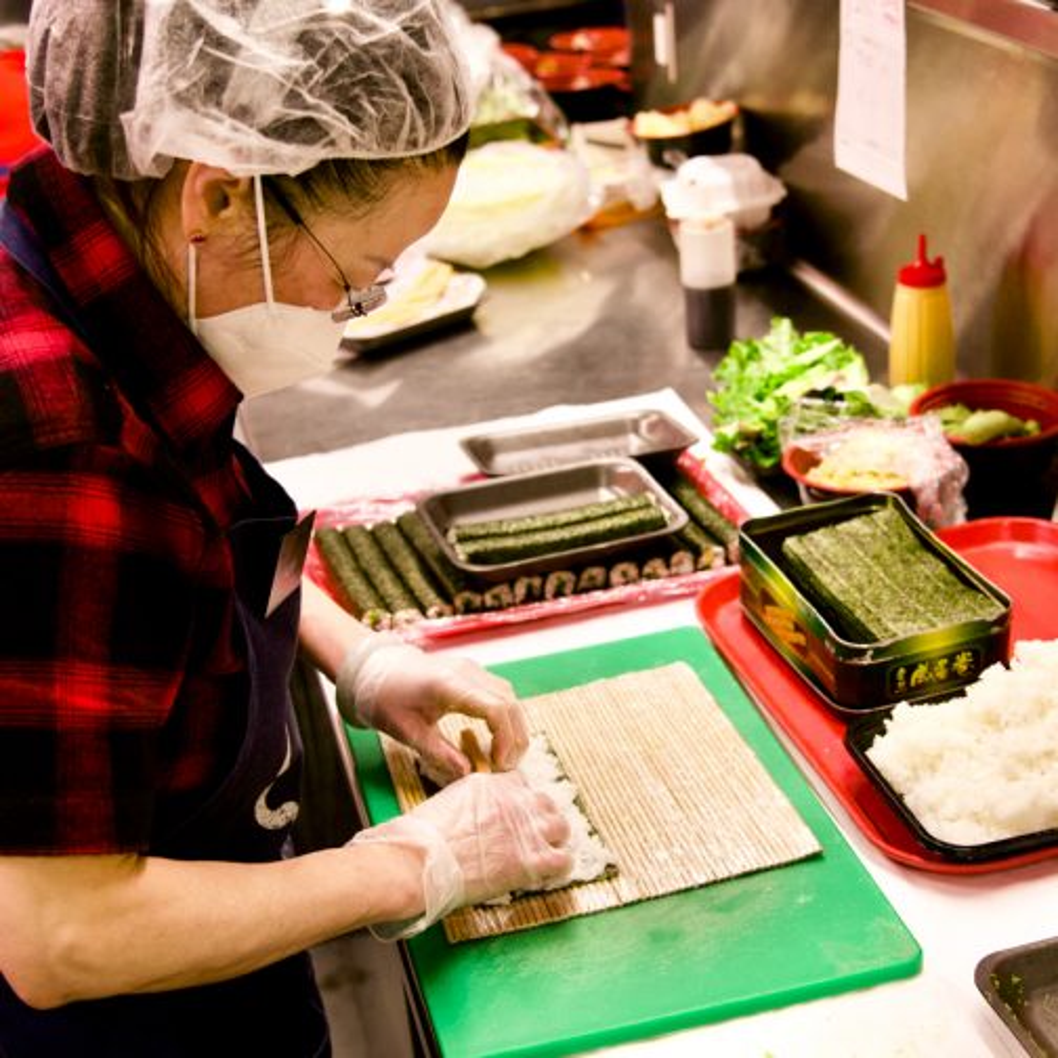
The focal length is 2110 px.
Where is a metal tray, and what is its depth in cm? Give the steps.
Location: (544, 502)
Edges: (427, 523), (670, 496)
Apparent size = √((670 − 427)² + (523 − 496)²) = 244 px
Real size ≈ 22.9 cm
Depth = focal length × real size ÷ apparent size = 2110 × 22.9 ÷ 244 = 198.0 cm
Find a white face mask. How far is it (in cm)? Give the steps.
Location: (265, 332)
Edges: (187, 246), (307, 376)
Apparent size = √((307 − 187)² + (376 − 246)²) = 177 px
Real size ≈ 11.5 cm
Depth = focal length × real size ÷ apparent size = 2110 × 11.5 ÷ 177 = 137.1 cm
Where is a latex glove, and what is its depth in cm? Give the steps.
Location: (477, 844)
Edges: (372, 928), (561, 815)
Apparent size = √((561 − 372)² + (928 − 815)²) = 220 px
Real size ≈ 15.2 cm
Depth = focal length × real size ÷ apparent size = 2110 × 15.2 ÷ 220 = 145.8 cm
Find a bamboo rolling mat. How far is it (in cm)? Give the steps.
Location: (639, 796)
Edges: (404, 809), (777, 788)
Apparent size = √((777 − 404)² + (809 − 788)²) = 374 px
Real size ≈ 27.4 cm
Depth = focal length × real size ÷ apparent size = 2110 × 27.4 ÷ 374 = 154.6 cm
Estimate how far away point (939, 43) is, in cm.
201.5
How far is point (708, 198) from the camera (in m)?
2.284
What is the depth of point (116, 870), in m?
1.250
